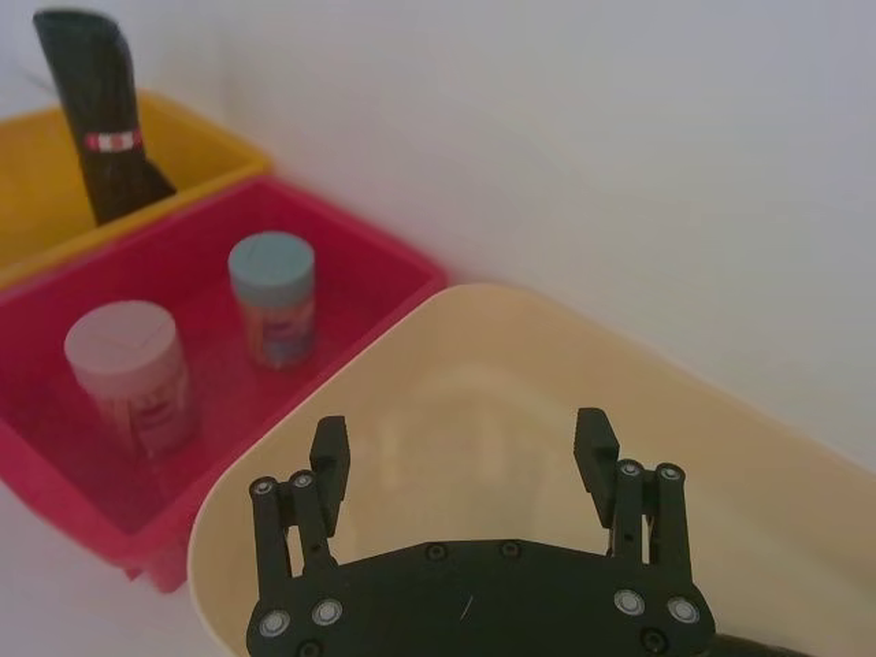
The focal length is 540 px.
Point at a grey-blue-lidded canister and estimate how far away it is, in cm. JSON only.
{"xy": [268, 263], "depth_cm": 31.3}
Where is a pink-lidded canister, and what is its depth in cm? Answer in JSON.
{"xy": [123, 349], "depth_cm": 25.6}
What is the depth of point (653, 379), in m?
0.315
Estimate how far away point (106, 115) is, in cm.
34.9
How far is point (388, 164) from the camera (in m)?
0.367
